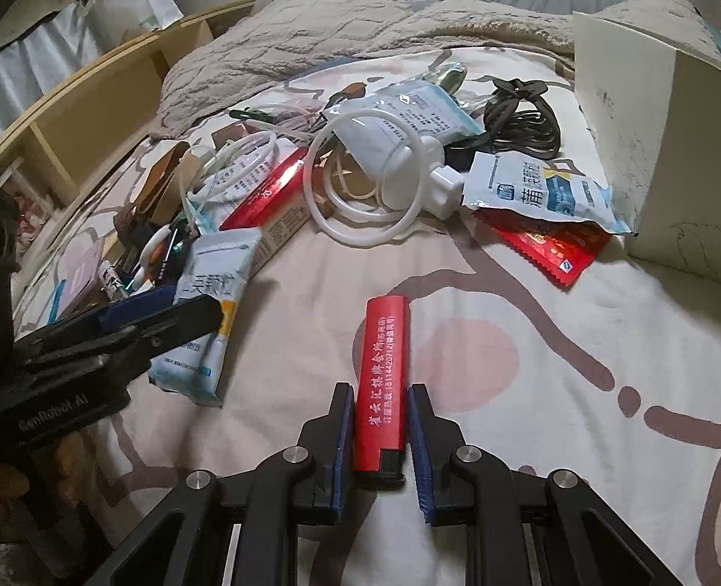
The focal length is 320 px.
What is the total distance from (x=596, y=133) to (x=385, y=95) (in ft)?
0.594

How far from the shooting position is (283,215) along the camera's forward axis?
198mm

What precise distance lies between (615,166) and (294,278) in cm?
21.8

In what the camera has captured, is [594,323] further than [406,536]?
Yes

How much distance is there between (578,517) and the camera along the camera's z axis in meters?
0.046

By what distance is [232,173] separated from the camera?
21.2cm

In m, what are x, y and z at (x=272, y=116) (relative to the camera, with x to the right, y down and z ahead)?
(-0.093, -0.184, 0.288)

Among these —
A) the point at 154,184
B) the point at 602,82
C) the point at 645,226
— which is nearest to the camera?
the point at 645,226

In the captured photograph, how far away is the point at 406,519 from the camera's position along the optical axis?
0.296 ft

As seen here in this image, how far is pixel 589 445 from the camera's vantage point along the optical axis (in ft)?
0.279

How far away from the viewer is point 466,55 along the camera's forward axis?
34.3 centimetres

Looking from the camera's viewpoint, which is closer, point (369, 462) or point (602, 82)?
point (369, 462)

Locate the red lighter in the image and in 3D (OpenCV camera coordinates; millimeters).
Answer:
(384, 371), at (9, 29, 118)

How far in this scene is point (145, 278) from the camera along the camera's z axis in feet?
0.673

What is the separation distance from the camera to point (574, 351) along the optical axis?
10.9cm

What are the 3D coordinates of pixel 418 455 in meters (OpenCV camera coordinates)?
(0.016, 0.045, 0.080)

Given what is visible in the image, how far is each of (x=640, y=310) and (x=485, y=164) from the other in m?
0.122

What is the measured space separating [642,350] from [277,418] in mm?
164
